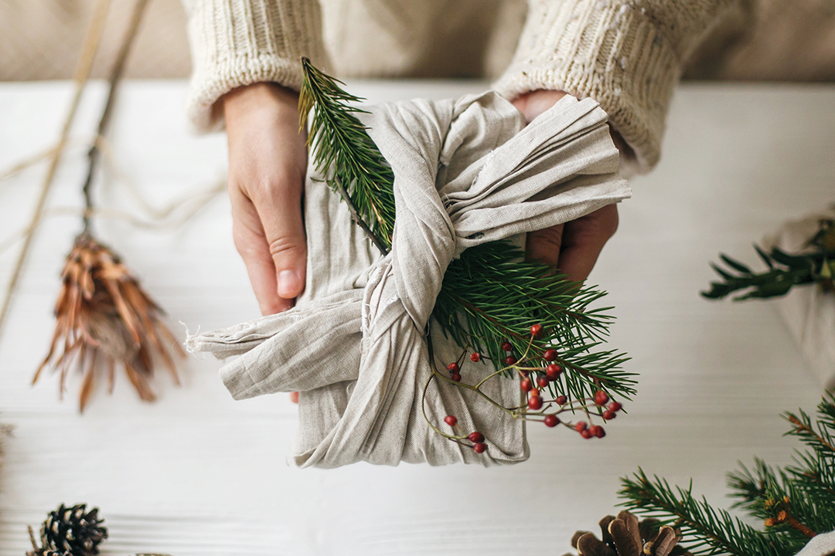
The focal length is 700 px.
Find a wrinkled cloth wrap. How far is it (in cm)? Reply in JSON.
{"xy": [400, 289], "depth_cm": 45.6}
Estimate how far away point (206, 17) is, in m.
0.628
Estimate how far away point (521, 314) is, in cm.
48.0
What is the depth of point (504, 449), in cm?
49.1
